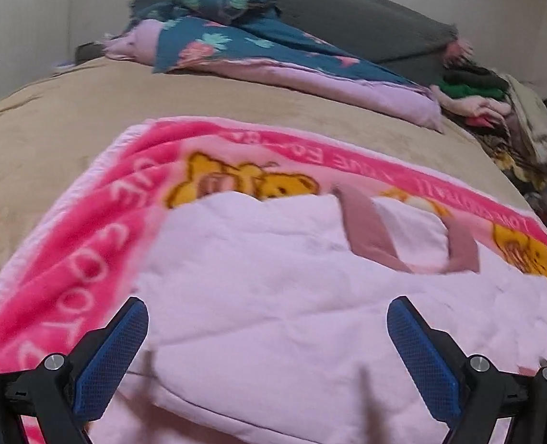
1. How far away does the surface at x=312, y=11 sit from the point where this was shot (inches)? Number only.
58.0
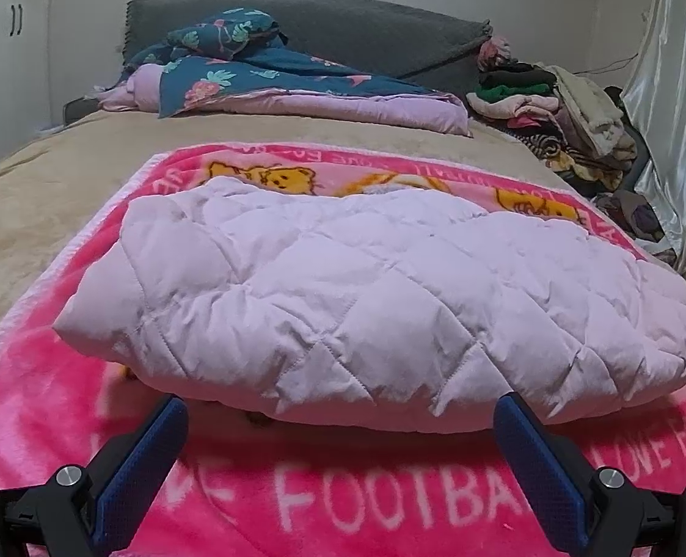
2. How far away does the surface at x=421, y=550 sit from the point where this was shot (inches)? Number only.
7.5
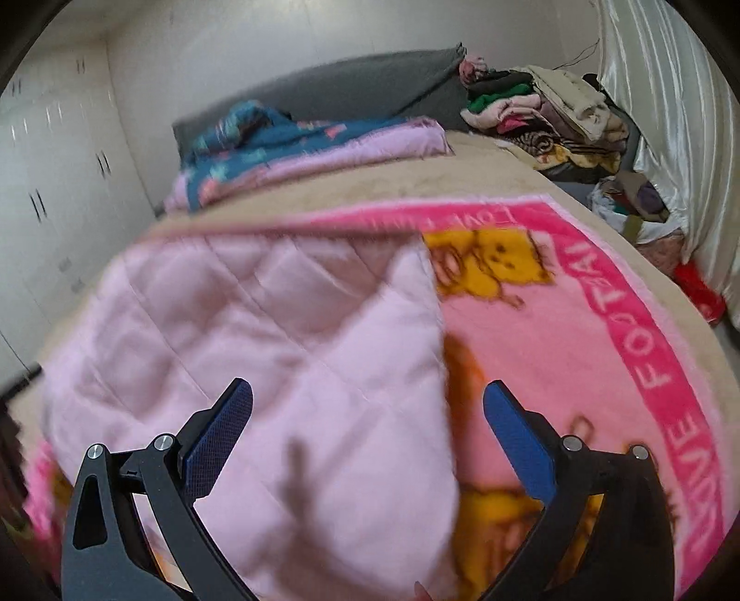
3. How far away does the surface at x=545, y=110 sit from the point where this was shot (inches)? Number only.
38.2
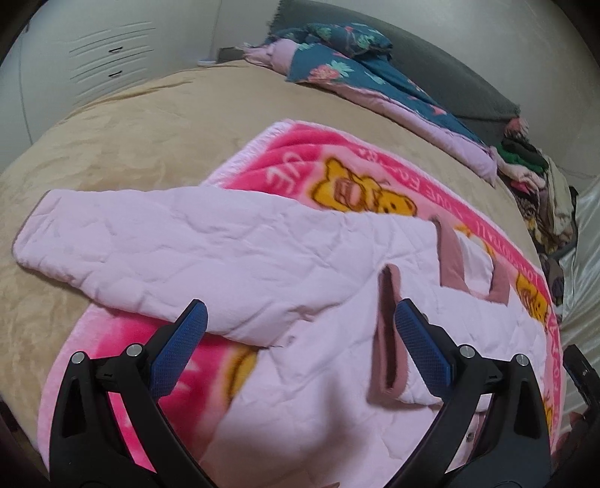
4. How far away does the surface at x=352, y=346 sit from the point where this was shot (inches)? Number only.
7.5
